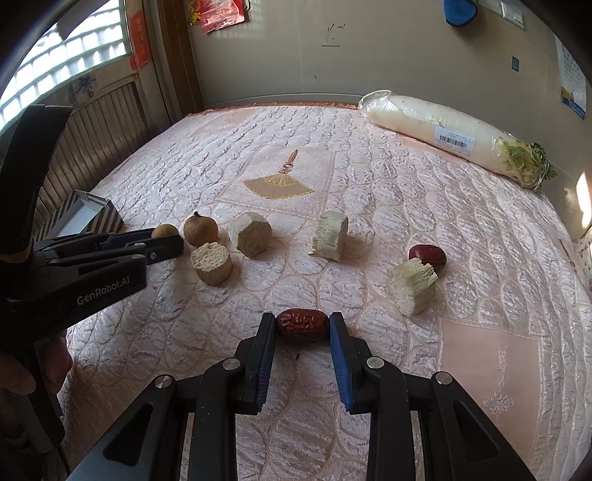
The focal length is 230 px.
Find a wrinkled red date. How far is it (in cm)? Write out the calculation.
Location: (302, 325)
Edge pixels: (302, 308), (302, 343)
Size in the image = 343 - 308 = 35 px
True size ≈ 1.9 cm
Distance from the camera = focal length · true size / size in the image = 230 · 1.9 / 35 = 12.5 cm
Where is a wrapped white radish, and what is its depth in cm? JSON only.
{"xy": [444, 135], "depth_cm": 23.1}
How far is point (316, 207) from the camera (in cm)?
19.3
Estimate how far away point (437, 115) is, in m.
0.223
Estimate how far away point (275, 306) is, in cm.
13.8
